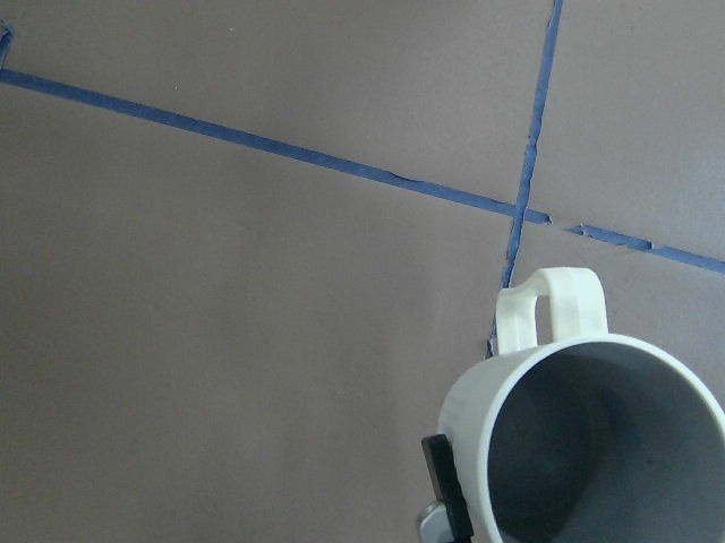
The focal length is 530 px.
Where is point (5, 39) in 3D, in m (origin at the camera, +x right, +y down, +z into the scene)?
(-0.251, -0.165, 0.366)

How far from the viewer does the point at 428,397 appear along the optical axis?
1.339ft

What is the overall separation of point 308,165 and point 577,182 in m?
0.223

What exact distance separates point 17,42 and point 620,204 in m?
0.478

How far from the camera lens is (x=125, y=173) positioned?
0.377 m

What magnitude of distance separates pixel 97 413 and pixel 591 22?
1.634 ft

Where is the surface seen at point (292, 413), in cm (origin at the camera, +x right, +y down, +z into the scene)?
(-5.2, 10.4, 39.0)

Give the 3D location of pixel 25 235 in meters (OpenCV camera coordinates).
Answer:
(-0.234, -0.026, 0.364)

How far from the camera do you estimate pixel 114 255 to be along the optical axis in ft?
1.225

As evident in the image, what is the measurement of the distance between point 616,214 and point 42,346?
1.489 ft

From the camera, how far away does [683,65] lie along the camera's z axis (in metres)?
0.460

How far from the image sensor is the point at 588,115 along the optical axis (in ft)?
1.449

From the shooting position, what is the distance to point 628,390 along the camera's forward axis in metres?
0.186

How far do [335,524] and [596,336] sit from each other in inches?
11.70

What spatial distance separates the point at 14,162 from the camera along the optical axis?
0.364 m

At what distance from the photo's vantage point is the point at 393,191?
1.345 feet

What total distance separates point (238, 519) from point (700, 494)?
1.021 ft

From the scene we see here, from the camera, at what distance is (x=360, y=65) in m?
0.410

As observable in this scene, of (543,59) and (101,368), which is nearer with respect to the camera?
(101,368)

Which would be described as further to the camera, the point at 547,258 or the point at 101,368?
the point at 547,258

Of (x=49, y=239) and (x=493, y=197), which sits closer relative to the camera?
(x=49, y=239)
